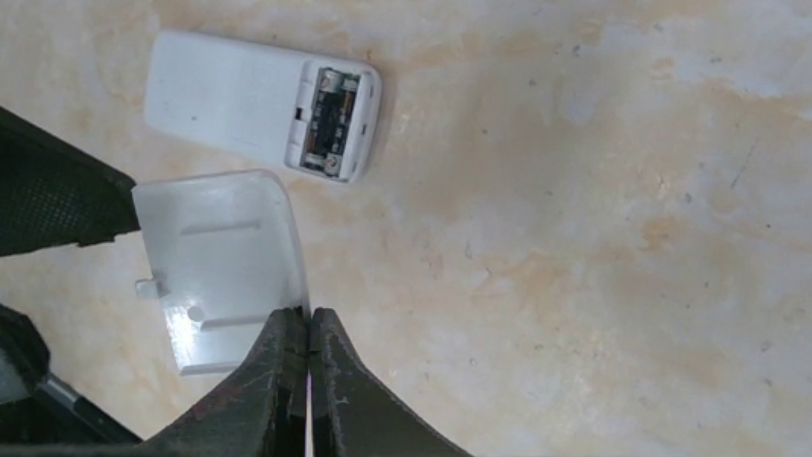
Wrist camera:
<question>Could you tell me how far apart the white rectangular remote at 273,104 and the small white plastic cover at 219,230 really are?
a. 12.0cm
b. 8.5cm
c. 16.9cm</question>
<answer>c.</answer>
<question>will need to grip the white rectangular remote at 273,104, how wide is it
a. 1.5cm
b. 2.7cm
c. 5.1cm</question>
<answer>c.</answer>
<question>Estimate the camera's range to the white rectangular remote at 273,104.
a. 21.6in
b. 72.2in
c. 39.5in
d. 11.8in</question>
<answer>d.</answer>
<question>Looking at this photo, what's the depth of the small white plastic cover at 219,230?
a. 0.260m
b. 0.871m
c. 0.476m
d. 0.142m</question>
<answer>d.</answer>
